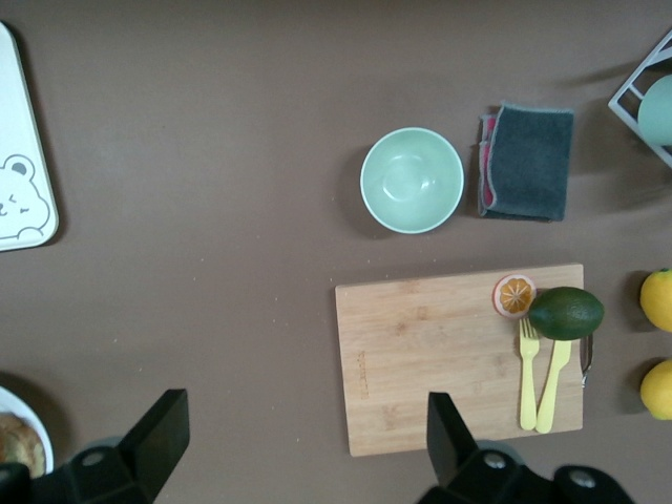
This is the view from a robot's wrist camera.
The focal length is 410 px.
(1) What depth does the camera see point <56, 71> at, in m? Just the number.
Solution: 0.481
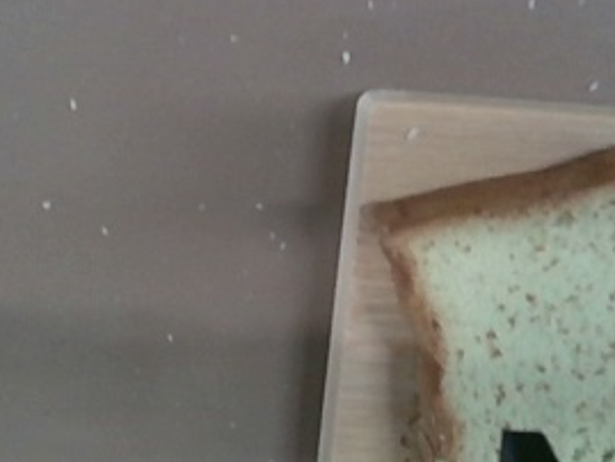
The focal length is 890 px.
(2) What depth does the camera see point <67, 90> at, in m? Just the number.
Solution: 0.238
